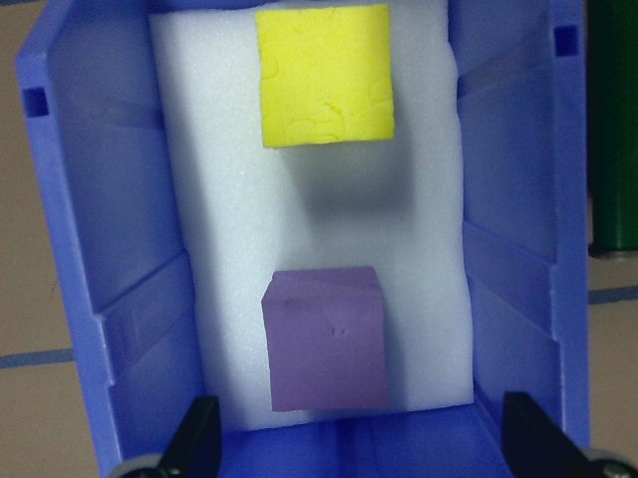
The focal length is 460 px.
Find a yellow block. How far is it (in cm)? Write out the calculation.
Location: (324, 73)
Edges: (261, 80), (391, 72)
Size in the image = sqrt((391 - 261)**2 + (80 - 72)**2) = 130 px
Actual size ~ 5.8 cm
Depth = focal length * actual size / size in the image = 460 * 5.8 / 130 = 20.5 cm
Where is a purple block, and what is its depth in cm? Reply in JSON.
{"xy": [326, 340], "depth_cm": 22.4}
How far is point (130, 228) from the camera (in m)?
0.218
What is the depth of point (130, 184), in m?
0.221
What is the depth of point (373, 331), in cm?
22.3
